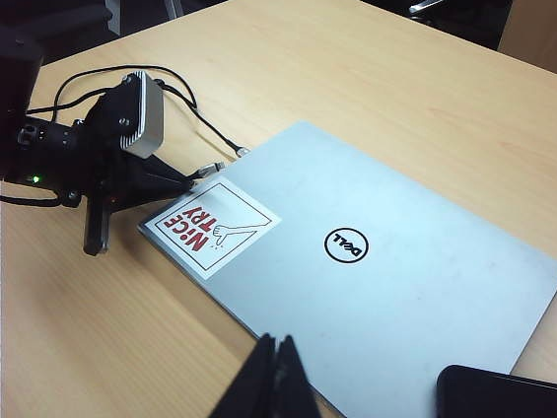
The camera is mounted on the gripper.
[request] If a crop mistakenly cut the phone out of the photo, which half was kept, left or right?
[reply] left
[request] Keeping the round logo visible while masking the phone, from which side of the image should a card slide in: left or right?
[reply] right
